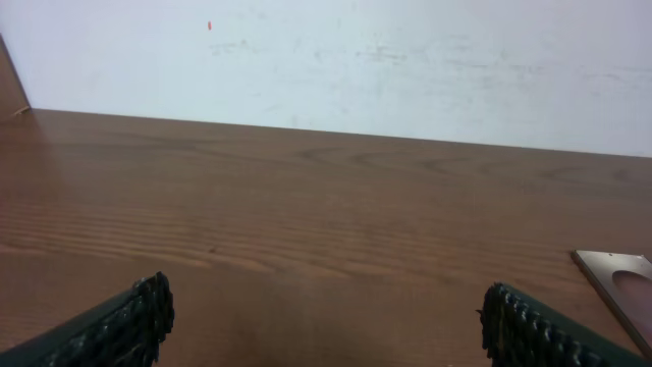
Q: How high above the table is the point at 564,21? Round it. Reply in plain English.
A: It's 21 cm up.
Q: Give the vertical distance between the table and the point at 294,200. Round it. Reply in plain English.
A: It's 0 cm up.
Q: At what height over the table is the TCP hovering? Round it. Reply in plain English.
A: The tips are 17 cm up.
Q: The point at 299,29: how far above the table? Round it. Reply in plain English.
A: It's 17 cm up.
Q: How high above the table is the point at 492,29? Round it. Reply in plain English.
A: It's 19 cm up.
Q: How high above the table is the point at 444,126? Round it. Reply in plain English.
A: It's 3 cm up.
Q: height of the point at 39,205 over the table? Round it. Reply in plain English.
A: Its height is 0 cm.
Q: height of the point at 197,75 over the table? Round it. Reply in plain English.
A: Its height is 9 cm.
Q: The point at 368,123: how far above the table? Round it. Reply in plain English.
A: It's 2 cm up.
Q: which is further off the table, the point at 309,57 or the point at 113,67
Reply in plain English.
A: The point at 309,57 is higher.
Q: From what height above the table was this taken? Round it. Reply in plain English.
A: The camera is at 25 cm.
